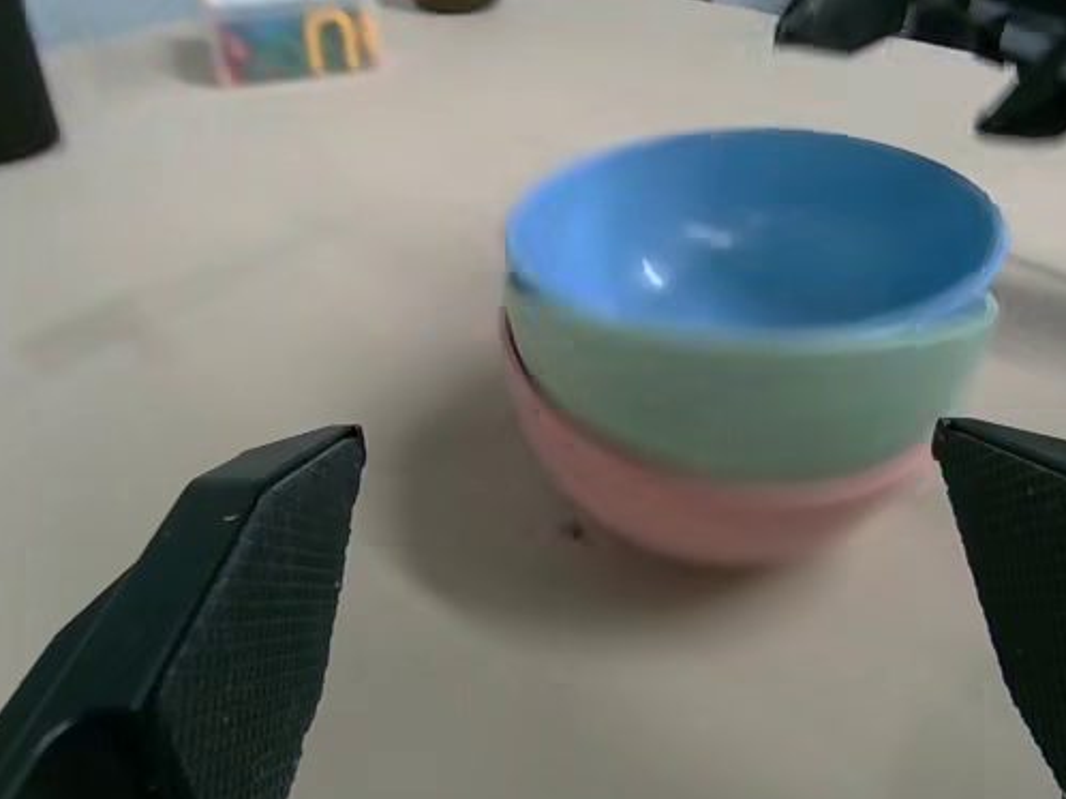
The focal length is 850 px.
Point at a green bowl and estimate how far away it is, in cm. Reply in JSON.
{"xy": [718, 408], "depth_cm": 19.6}
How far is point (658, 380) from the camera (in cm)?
19.7
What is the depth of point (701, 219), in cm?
29.3
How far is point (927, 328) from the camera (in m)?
0.196
